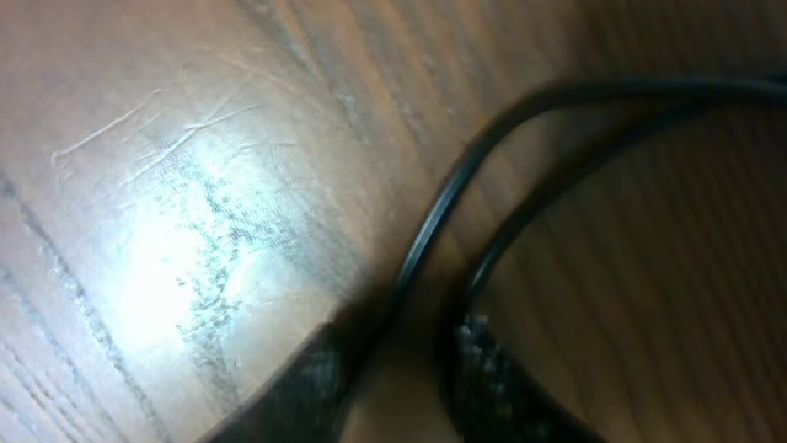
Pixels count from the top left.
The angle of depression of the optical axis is 78 degrees.
